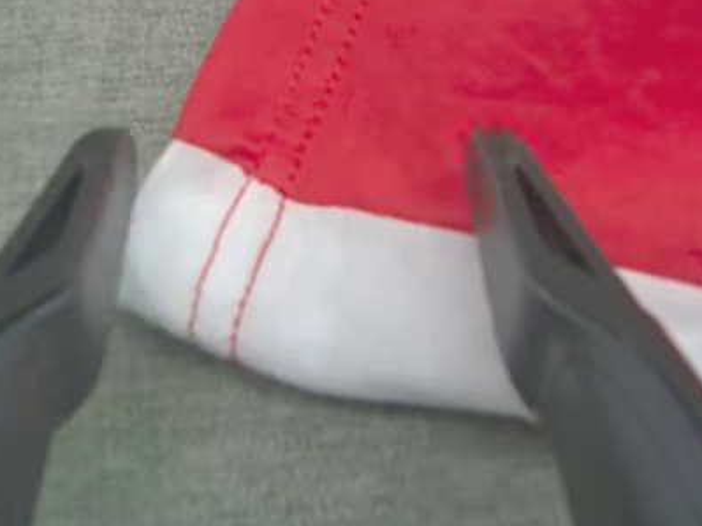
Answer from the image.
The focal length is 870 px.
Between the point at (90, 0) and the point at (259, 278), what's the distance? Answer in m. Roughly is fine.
I get 0.06 m.
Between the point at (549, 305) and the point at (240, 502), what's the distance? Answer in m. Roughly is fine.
I get 0.05 m.
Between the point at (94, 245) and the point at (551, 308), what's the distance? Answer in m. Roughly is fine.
I get 0.04 m.
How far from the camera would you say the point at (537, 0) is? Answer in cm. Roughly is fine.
Approximately 12 cm.
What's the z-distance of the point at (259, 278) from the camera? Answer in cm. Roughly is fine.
It's 11 cm away.
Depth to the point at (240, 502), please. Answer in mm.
That's 110 mm.
